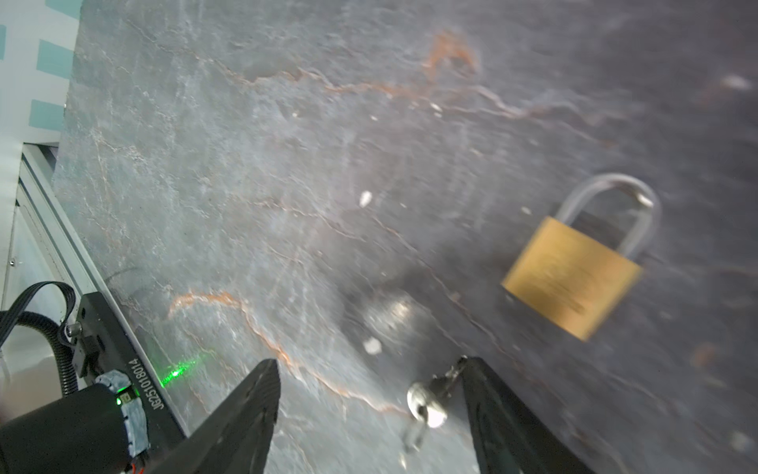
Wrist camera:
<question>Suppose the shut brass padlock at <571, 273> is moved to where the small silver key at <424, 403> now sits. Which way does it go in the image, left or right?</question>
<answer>left</answer>
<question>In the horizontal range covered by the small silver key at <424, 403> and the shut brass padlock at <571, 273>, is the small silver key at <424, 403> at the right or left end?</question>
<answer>left</answer>
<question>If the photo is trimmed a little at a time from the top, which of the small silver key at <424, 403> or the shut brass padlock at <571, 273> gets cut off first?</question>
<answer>the shut brass padlock</answer>
